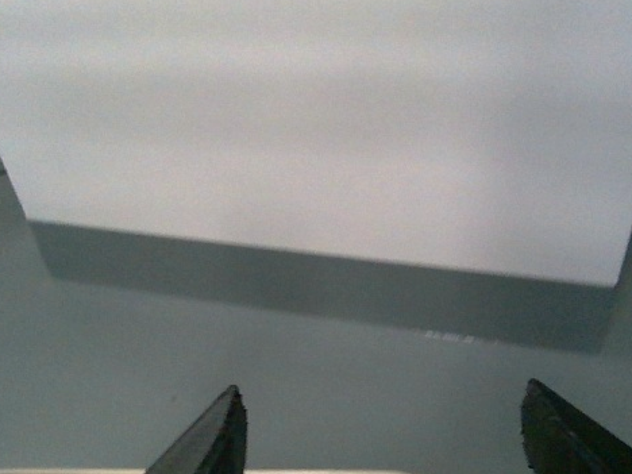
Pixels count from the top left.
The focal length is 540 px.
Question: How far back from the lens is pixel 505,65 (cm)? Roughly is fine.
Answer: 53 cm

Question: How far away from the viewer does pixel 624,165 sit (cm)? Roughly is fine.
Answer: 55 cm

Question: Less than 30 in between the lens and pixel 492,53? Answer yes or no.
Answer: yes

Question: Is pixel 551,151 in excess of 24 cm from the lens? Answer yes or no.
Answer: yes

